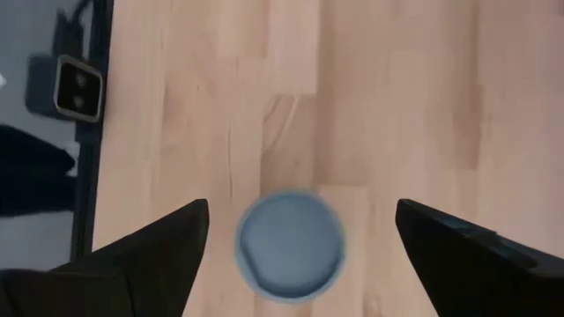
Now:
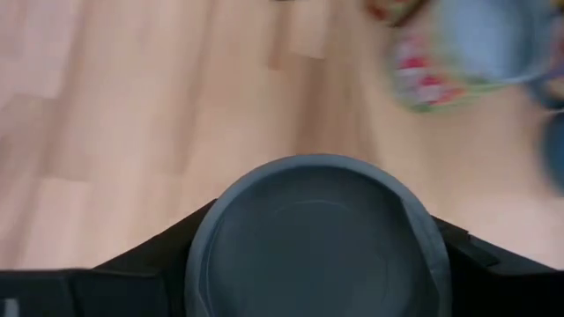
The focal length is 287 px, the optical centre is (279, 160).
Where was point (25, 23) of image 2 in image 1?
[272, 15]
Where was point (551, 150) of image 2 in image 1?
out of view
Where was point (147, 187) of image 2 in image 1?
[433, 186]
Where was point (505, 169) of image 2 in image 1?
out of view
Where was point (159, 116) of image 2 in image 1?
[432, 99]
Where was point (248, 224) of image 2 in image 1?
moved
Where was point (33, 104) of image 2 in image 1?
[294, 103]
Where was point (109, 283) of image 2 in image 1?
on the gripper
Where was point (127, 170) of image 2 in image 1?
[407, 167]
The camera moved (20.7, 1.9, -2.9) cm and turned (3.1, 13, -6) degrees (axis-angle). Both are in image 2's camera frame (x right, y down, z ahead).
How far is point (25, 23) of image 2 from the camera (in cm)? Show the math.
Match in image 1: (272, 15)
Lens distortion: small
Without the rotation = (272, 15) rotated by (-3.1, -13, 6) degrees = (221, 27)
Parallax in x = 221 - 25 = 196 px
Pixels from centre = 221 - 279 = -58 px
Depth = (focal length * move right - pixels from centre * move ahead) / parallax = (287 * 20.7 - (-58) * (-2.9)) / 196 = (5940.9 - 168.2) / 196 = 5772.7 / 196 = 29.5 cm
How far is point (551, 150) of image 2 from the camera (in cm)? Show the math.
Match in image 1: out of view, so can't triangulate
Estimated depth ≈ 20.7 cm
